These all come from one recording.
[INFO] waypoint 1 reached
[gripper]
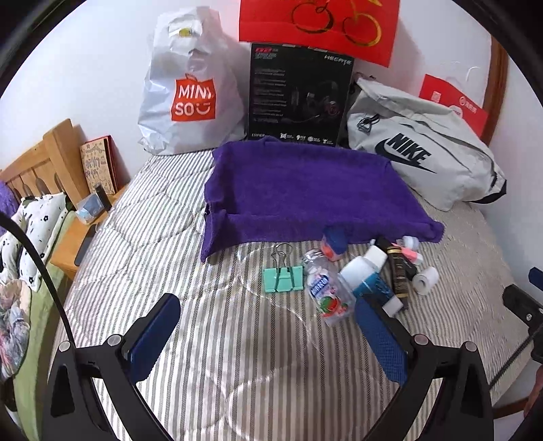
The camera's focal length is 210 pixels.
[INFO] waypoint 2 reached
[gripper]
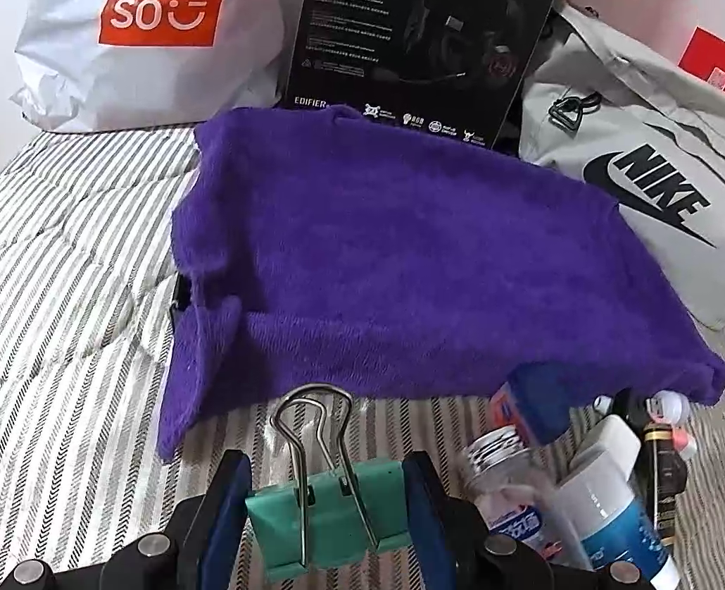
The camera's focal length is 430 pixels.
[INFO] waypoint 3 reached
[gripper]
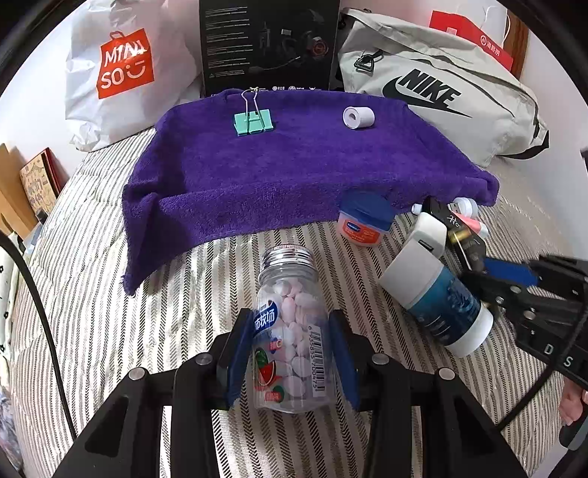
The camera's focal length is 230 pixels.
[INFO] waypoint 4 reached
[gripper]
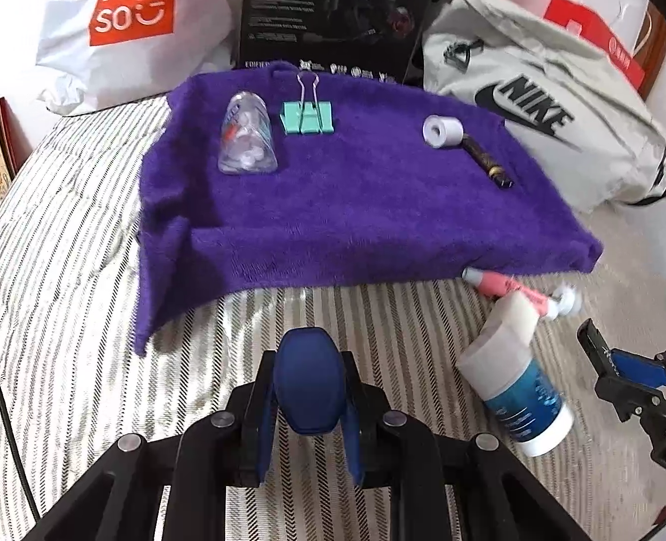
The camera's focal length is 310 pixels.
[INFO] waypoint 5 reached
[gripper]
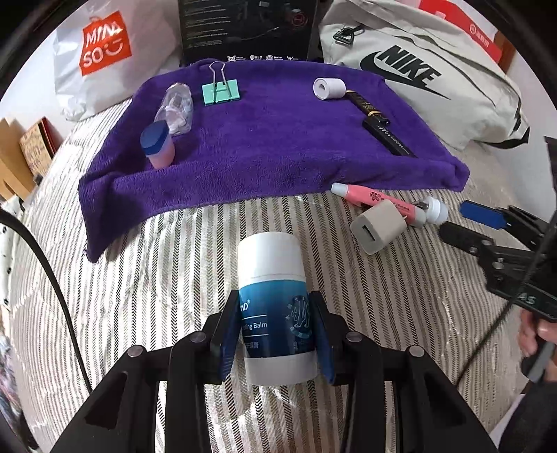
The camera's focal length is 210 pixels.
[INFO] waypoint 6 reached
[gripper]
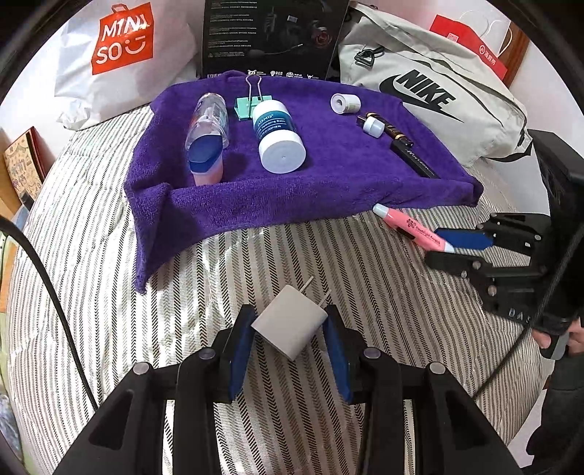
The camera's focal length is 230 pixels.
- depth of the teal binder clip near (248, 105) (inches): 8.1
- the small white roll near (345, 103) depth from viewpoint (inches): 9.4
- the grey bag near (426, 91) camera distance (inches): 9.1
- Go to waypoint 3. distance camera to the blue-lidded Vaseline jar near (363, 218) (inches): 5.4
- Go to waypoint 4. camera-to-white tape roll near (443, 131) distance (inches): 10.1
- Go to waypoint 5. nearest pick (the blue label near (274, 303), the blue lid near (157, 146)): blue label
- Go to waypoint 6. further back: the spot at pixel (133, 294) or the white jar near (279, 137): white jar near (279, 137)
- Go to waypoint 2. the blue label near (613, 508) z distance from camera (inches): 5.5
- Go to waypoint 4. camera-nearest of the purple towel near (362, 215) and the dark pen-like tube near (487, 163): purple towel
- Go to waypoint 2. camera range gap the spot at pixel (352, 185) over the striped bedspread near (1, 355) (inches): 5.8
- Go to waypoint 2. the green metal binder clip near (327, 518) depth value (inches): 3.8
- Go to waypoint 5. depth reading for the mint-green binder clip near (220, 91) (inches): 7.8
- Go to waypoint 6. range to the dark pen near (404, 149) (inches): 8.8
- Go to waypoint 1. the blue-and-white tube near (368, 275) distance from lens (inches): 7.8
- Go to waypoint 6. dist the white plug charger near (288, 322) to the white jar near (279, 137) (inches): 5.1
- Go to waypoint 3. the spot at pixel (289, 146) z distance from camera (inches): 8.9
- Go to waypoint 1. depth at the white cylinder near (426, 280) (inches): 8.0
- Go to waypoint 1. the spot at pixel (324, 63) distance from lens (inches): 11.8
